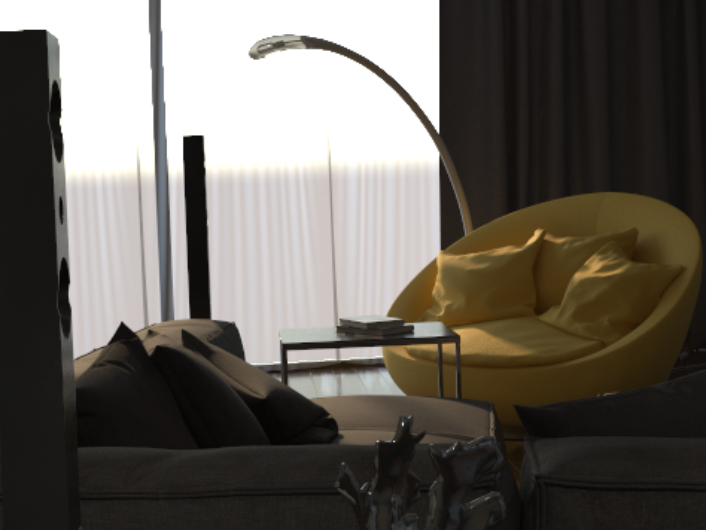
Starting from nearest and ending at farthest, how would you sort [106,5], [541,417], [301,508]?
[301,508] → [541,417] → [106,5]

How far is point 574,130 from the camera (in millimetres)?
7590

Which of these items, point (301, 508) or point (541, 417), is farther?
point (541, 417)

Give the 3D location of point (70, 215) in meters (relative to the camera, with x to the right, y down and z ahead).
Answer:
(-1.59, -0.28, 7.40)

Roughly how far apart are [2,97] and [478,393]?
13.4ft

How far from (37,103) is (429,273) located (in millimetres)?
4920

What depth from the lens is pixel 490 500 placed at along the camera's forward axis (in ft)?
4.61

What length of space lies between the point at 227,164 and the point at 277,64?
0.65m

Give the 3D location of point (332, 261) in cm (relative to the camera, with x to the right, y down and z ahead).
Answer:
(-12, -2, 765)

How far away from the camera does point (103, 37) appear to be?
291 inches

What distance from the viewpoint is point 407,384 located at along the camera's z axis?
5.70 meters

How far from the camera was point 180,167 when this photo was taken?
750cm

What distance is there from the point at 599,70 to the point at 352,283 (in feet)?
6.16

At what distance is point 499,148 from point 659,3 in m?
1.27

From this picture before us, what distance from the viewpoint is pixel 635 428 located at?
2.08 meters

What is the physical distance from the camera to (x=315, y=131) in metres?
7.60

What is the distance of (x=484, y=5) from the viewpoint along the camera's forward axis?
290 inches

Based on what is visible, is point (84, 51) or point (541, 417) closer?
point (541, 417)

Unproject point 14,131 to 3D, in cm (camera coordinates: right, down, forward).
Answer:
(-37, -15, 145)

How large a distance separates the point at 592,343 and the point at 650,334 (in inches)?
10.0

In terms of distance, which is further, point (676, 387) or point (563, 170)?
point (563, 170)

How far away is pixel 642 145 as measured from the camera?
757cm

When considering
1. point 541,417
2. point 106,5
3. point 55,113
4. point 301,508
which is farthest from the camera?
point 106,5
